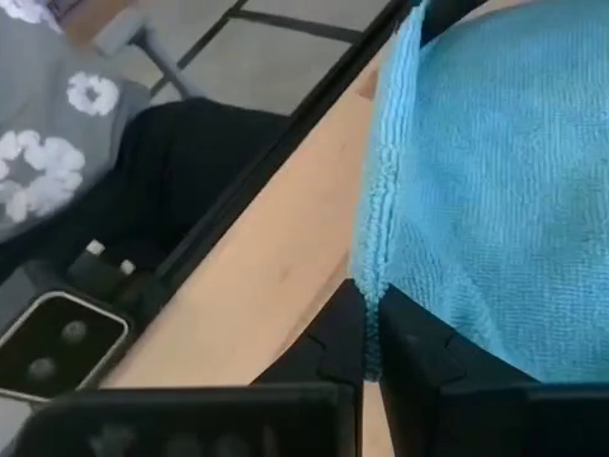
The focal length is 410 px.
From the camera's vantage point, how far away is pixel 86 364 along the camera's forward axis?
18.4 cm

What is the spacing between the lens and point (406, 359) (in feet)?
0.23

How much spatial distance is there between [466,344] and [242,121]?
0.60 meters

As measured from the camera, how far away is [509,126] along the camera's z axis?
0.17 meters

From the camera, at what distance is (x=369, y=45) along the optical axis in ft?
0.81

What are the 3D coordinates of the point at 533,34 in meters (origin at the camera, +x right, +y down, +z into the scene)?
(0.112, -0.095, 0.193)

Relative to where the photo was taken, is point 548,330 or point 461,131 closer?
point 548,330

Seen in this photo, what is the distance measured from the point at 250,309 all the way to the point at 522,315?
0.11 m

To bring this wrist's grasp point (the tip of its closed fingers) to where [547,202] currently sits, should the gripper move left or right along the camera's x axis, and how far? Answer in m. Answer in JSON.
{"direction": "right", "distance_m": 0.074}

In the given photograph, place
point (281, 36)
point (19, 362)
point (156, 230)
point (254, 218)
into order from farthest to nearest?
point (281, 36), point (156, 230), point (254, 218), point (19, 362)

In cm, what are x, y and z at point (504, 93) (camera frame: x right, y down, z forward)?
(9.2, -6.2, 18.3)

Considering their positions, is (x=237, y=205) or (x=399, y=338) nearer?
(x=399, y=338)

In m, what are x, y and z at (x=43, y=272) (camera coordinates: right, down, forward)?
(-0.100, 0.017, 0.167)

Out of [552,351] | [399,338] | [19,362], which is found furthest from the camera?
[19,362]

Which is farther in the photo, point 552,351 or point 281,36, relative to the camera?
point 281,36

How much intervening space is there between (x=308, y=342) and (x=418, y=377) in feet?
0.06

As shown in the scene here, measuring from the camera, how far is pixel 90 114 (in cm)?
63.6

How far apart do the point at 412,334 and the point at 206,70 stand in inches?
66.95

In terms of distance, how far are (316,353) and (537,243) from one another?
115 mm

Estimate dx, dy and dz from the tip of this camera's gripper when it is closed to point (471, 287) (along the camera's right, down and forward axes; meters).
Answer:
(0.042, 0.003, 0.038)

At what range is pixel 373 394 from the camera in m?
0.15

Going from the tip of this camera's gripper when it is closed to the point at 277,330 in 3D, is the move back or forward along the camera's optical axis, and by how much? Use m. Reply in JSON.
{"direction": "forward", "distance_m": 0.068}

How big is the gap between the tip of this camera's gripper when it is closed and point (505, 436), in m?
0.07

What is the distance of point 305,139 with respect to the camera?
22.7 centimetres

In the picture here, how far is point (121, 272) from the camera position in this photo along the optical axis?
19.2 cm

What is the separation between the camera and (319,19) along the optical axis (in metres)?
1.51

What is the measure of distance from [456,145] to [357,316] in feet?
0.41
